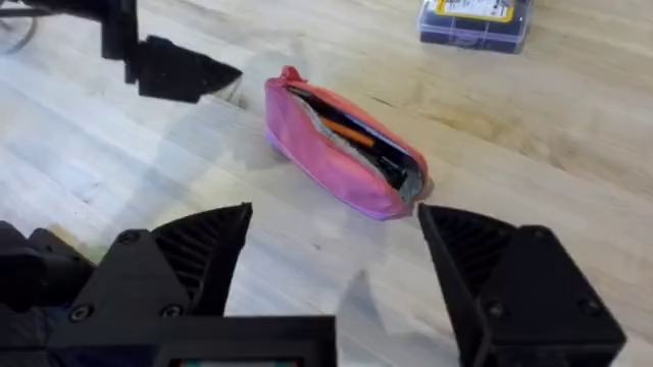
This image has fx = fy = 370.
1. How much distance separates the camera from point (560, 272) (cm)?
Depth: 11.8 cm.
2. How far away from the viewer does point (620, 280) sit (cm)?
Maybe 38.3 cm.
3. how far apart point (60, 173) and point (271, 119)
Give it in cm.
Approximately 36.4 cm.
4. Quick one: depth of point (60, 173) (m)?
I'd estimate 0.574 m.
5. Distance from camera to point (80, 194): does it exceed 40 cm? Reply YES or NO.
YES.
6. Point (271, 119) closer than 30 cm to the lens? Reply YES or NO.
NO.
